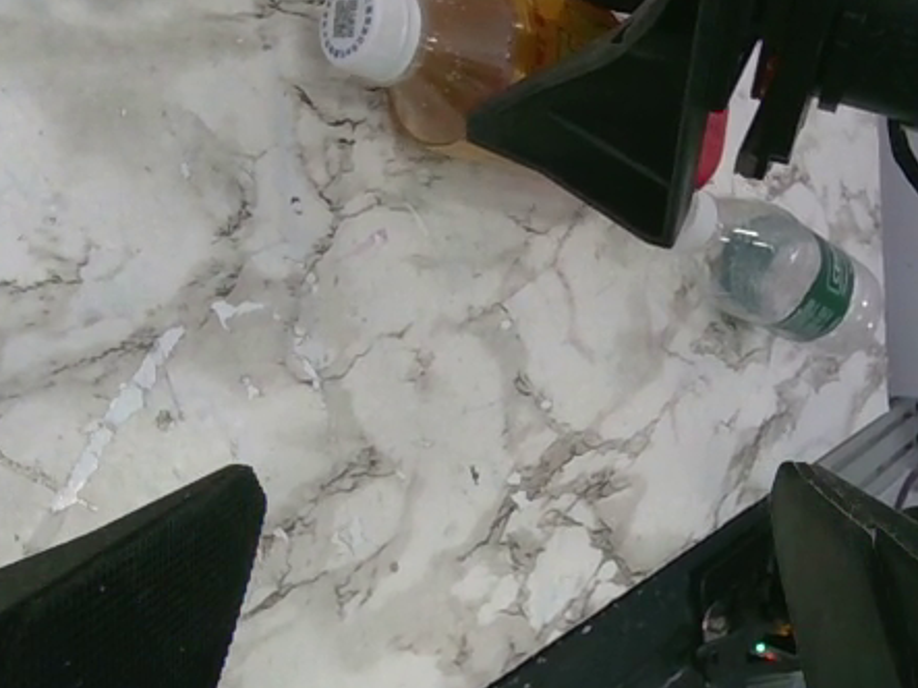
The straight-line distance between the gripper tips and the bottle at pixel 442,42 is 188 mm.
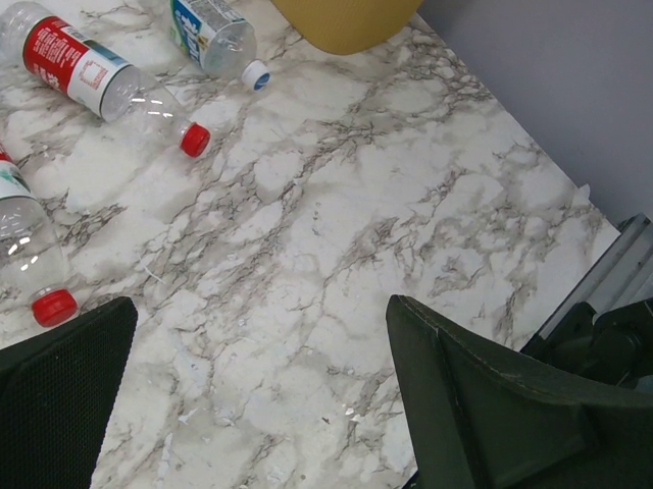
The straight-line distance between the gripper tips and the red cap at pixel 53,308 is 265 mm.
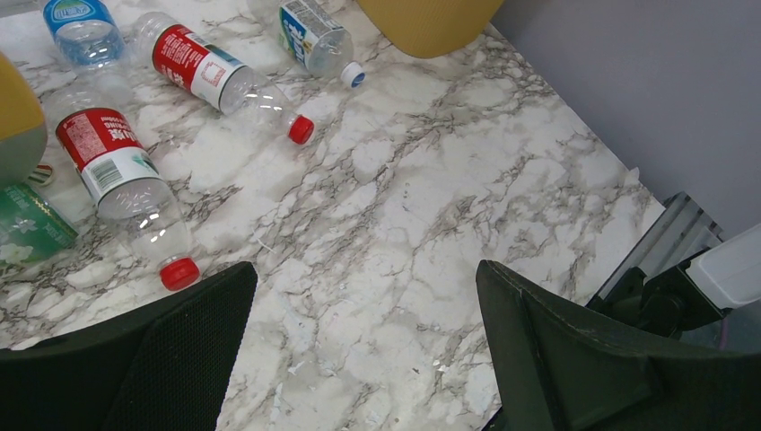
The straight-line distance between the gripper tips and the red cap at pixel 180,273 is 272 mm.
